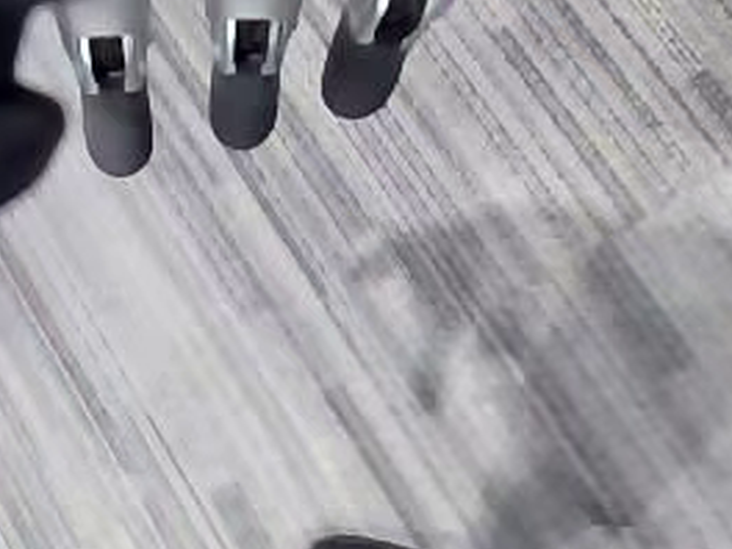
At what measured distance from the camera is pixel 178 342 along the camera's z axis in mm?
675

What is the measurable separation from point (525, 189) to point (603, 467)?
19.1 cm

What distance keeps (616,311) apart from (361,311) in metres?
0.164

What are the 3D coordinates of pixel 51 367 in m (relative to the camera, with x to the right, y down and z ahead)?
(-0.276, 0.082, 0.708)

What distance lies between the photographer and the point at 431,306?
62.9 cm

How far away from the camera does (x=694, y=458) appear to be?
1.956ft

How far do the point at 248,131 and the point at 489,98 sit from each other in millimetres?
446

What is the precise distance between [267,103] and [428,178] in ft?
1.476

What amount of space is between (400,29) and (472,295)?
478 mm

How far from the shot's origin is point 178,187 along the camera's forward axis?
26.53 inches

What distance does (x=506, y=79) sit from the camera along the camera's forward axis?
620 mm

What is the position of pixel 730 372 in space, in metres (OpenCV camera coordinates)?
(0.218, 0.062, 0.594)

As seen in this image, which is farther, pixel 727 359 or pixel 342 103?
pixel 727 359

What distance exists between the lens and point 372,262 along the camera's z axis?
2.096ft

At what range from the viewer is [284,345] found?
65.5 cm

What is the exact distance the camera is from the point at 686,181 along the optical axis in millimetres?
599

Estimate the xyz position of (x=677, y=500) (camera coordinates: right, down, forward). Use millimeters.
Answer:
(192, 145, 598)

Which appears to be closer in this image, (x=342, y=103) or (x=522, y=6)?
(x=342, y=103)

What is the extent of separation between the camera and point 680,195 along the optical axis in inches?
23.61

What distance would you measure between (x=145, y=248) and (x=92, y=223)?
0.057 metres
